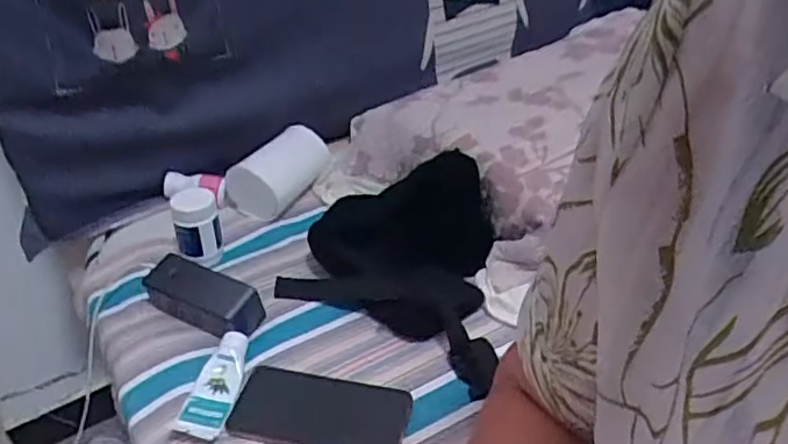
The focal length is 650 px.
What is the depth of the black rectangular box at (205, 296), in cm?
73.7
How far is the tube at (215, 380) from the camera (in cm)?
64.9
